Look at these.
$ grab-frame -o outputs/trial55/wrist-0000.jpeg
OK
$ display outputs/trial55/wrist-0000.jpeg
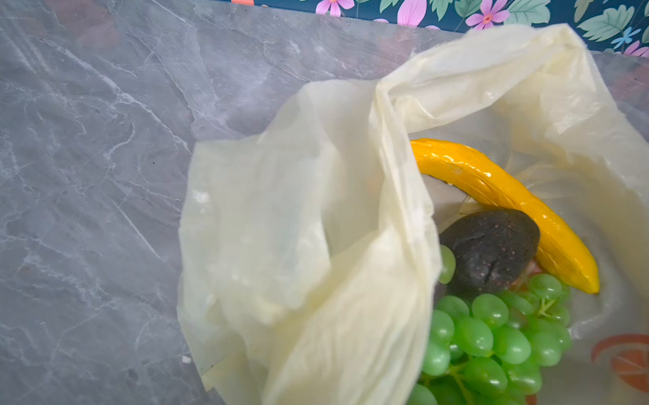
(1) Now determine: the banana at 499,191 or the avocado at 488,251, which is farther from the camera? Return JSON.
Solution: {"value": "banana"}
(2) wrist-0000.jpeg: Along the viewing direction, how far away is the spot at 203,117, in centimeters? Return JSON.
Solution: {"value_cm": 25.4}
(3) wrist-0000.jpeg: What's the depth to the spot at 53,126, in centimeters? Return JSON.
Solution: {"value_cm": 22.2}
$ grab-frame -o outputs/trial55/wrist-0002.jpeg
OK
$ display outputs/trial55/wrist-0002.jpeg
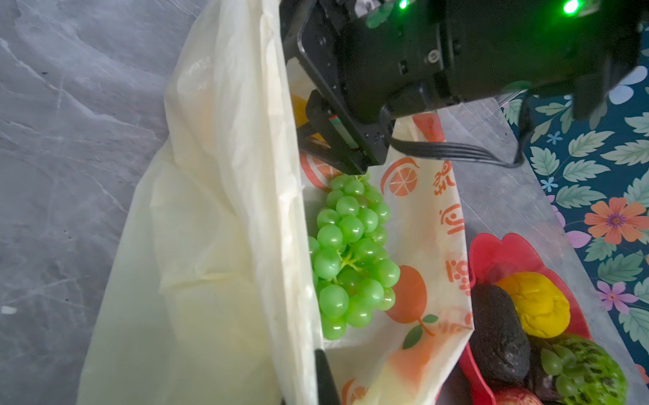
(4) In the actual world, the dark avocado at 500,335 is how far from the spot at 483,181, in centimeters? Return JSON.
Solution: {"value_cm": 30.1}
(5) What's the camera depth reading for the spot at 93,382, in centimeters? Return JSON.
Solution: {"value_cm": 12.4}
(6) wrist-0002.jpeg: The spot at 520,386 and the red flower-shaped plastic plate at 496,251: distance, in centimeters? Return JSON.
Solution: {"value_cm": 13.1}
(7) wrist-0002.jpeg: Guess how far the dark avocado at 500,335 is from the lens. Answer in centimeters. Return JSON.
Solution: {"value_cm": 23.7}
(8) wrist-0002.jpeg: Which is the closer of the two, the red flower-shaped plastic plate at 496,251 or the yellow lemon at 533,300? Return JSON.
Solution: {"value": "yellow lemon"}
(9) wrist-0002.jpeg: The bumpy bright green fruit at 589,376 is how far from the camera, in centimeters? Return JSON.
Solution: {"value_cm": 25.9}
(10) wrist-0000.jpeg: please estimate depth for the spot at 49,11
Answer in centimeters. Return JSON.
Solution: {"value_cm": 29.4}
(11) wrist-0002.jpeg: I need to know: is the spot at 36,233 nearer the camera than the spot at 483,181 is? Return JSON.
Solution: {"value": true}
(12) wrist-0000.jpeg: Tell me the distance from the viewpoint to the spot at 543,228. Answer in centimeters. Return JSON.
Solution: {"value_cm": 21.1}
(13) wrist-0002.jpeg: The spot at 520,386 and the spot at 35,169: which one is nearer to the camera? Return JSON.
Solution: {"value": "spot at 35,169"}
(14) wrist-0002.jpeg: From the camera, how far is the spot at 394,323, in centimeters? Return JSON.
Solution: {"value_cm": 20.0}
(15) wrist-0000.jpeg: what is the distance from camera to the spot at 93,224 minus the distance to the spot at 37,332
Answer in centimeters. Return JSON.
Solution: {"value_cm": 3.7}
